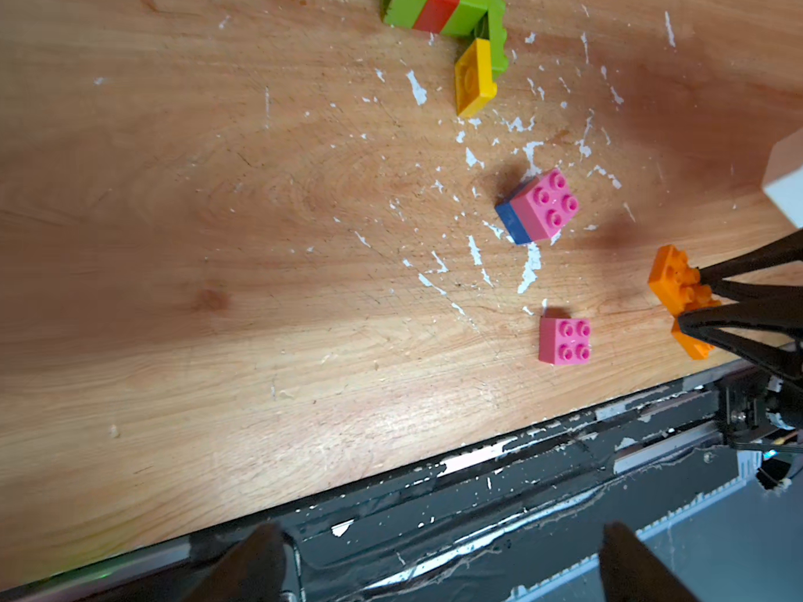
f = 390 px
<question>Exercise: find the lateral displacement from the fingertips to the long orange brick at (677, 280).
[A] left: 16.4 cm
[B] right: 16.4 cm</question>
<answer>[B]</answer>
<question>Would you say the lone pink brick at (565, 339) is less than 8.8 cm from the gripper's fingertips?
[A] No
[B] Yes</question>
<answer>[A]</answer>
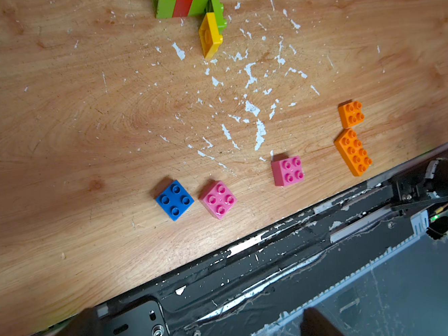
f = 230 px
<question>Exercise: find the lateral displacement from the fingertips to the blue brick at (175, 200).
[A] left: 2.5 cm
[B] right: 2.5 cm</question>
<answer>[A]</answer>
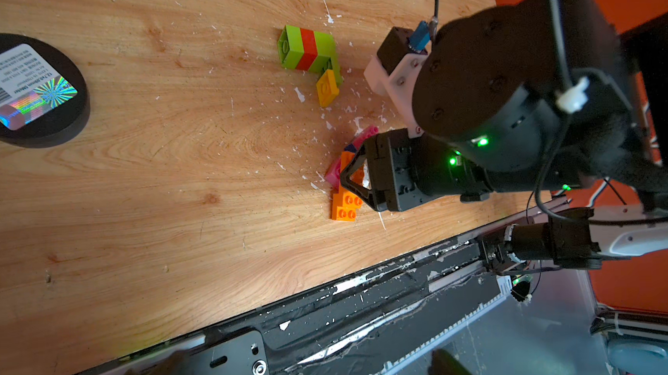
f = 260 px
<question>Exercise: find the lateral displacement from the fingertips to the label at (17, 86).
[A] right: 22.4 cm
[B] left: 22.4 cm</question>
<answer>[B]</answer>
